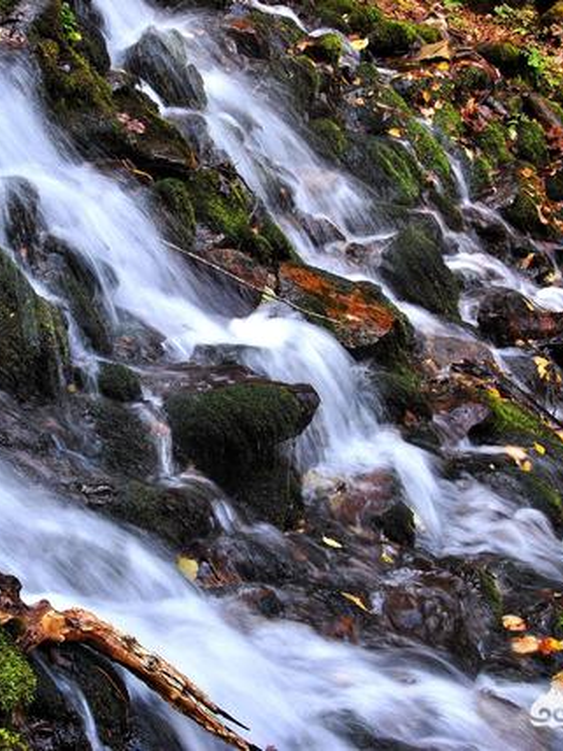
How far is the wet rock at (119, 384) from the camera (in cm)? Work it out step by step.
Edges: (97, 382), (140, 382)
Real size ≈ 25.6 cm
Size in the image = 140 - 97 = 43 px
Focal length ≈ 950 px
Distance from the camera = focal length × real size / size in the image = 950 × 25.6 / 43 = 565.6 cm
